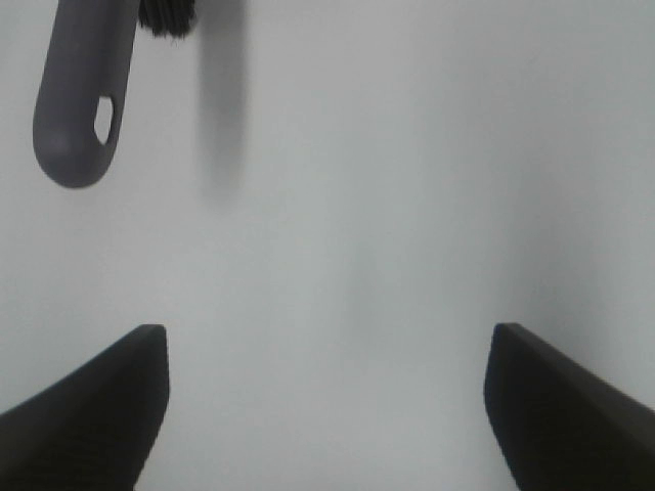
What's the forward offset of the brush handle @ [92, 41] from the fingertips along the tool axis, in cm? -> 12.5 cm
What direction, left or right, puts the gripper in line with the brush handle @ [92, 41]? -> left
